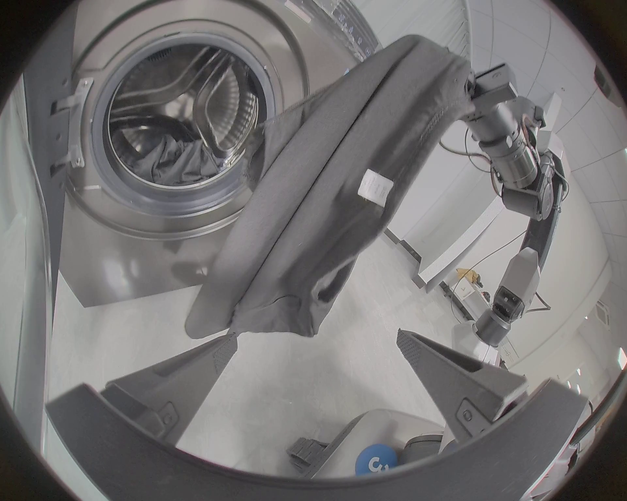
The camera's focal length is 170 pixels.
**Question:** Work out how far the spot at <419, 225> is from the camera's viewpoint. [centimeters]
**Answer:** The camera is 220.9 cm from the spot at <419, 225>.

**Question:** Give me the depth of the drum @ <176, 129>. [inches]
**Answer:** It's 13.2 in away.

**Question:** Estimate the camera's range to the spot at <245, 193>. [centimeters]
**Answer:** 36.4 cm, roughly.

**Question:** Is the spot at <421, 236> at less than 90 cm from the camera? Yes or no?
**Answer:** no

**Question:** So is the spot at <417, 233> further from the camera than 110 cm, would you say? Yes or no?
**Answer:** yes

